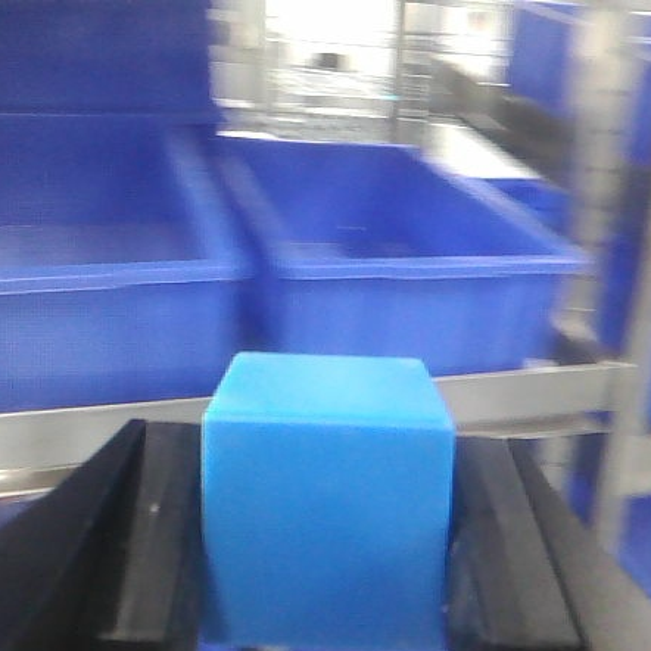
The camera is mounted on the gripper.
Which side of the image would the blue block at <327, 474> move toward on its way to the large blue bin at <81, 243>, the left or the right?
[1] left
[2] right
1

Would the robot find the blue block at <327, 474> narrow enough for its fingers, which open to 3 inches?
[1] Yes
[2] No
1

As the frame is displayed, does the blue block at <327, 474> sit down or up from the large blue bin at <81, 243>?
[1] down
[2] up
1

camera-relative depth of the blue block at <327, 474> versus the large blue bin at <81, 243>: closer or farther?
[1] farther
[2] closer
2

